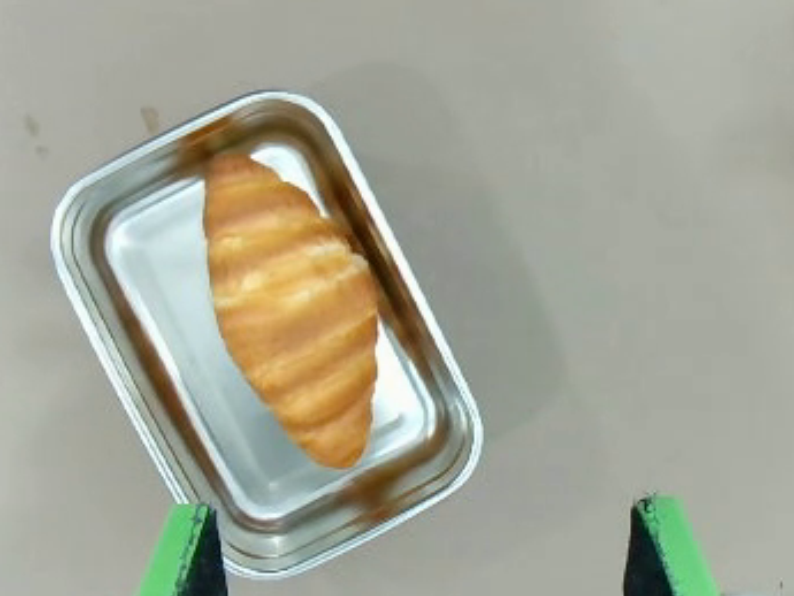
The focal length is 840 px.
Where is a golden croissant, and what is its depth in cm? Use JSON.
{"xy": [293, 288], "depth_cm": 33.8}
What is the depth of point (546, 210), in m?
0.395
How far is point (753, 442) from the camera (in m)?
0.416
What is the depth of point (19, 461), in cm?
36.8
